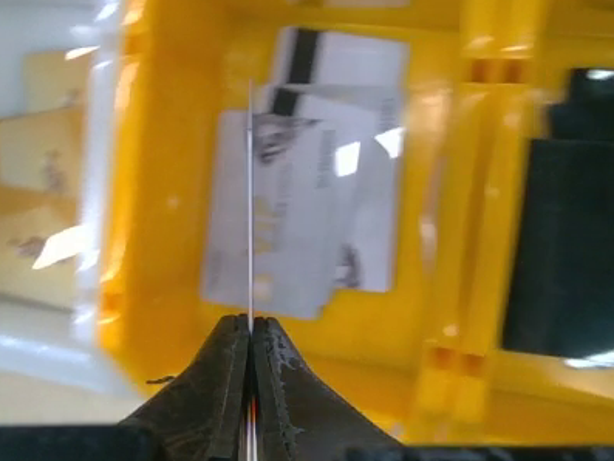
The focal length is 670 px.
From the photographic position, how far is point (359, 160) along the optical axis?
0.283 m

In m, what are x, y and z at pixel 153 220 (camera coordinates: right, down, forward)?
(-0.057, -0.004, 0.244)

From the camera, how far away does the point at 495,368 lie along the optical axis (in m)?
0.287

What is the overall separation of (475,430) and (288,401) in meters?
0.137

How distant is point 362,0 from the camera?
23.7cm

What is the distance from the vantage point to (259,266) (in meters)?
0.296

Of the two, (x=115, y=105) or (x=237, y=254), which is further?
(x=237, y=254)

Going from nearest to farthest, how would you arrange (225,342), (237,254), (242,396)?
(242,396) < (225,342) < (237,254)

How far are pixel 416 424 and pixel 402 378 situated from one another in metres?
0.069

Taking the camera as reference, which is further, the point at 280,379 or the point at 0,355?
the point at 0,355

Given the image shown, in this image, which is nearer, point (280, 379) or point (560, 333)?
point (280, 379)

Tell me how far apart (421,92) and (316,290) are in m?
0.094

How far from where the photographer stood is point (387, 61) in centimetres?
27.8

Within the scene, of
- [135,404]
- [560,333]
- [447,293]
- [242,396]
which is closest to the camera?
[242,396]

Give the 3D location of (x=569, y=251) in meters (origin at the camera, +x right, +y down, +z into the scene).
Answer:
(0.103, 0.008, 0.272)

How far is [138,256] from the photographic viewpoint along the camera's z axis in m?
0.235

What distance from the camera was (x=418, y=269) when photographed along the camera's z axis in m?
0.286

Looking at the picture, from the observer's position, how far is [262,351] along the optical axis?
11.8 cm

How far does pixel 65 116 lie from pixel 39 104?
17 millimetres

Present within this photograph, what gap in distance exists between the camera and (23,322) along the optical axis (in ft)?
1.004

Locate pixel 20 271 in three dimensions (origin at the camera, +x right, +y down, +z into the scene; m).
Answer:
(-0.140, 0.020, 0.318)

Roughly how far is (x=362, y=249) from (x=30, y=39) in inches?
7.30
